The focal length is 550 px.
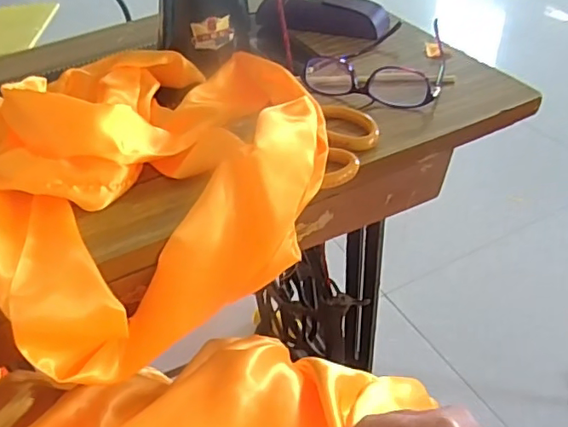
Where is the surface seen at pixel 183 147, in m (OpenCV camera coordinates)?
(-0.083, -0.054, 0.449)

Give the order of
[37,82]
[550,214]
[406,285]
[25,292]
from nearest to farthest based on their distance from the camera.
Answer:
[25,292] → [37,82] → [406,285] → [550,214]

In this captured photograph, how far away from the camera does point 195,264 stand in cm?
40.4

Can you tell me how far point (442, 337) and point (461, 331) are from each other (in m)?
0.044

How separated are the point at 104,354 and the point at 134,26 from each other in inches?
17.59

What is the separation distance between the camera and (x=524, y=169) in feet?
5.190

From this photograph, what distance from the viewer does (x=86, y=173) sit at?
1.360ft

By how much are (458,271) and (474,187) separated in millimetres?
387

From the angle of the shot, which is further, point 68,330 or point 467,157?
point 467,157

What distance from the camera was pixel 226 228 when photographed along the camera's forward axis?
1.329 ft

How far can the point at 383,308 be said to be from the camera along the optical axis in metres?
1.235

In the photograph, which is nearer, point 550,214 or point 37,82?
point 37,82

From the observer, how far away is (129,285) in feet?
1.358

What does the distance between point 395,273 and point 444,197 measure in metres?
0.388

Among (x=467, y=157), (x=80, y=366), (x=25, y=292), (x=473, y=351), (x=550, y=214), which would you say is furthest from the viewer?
(x=467, y=157)

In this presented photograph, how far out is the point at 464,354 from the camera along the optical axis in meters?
1.159

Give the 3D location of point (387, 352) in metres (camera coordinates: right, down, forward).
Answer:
(0.227, 0.307, 1.203)

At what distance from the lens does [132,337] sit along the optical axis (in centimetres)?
41.8

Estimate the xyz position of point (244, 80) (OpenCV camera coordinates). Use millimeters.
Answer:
(-36, -121, 502)

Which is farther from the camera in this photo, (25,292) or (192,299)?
(192,299)

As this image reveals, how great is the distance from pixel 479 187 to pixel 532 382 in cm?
67.4

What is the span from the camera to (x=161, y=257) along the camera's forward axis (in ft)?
1.309

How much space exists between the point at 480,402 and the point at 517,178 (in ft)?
2.447
